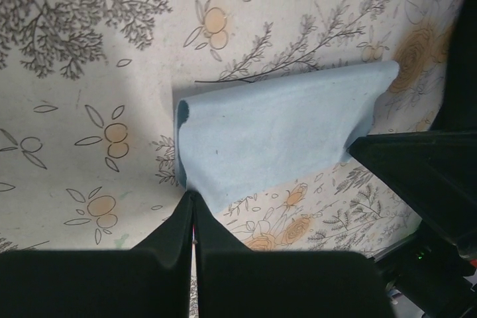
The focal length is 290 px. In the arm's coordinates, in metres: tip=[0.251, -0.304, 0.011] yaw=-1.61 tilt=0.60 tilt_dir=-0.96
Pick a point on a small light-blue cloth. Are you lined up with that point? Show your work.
Small light-blue cloth: at (264, 132)
Spot straight below the gripper: (189, 192)
Error right in the image: about 0.043 m
Error up in the image: about 0.029 m
Image right, in the arm's axes = (cos(yaw), sin(yaw)) = (cos(-1.61), sin(-1.61)) = (-0.039, -0.999)
Image up, in the arm's axes = (-sin(yaw), cos(yaw)) = (0.999, -0.039)
Move = error right * image right + error up * image up = 0.043 * (-0.039, -0.999) + 0.029 * (0.999, -0.039) = (0.027, -0.044) m
Goal = tip + move = (0.251, -0.304) + (0.027, -0.044) = (0.278, -0.348) m
Length of the move = sqrt(0.027^2 + (-0.044)^2) = 0.052 m
Lined up (within 0.02 m)? 0.052 >= 0.02, so no
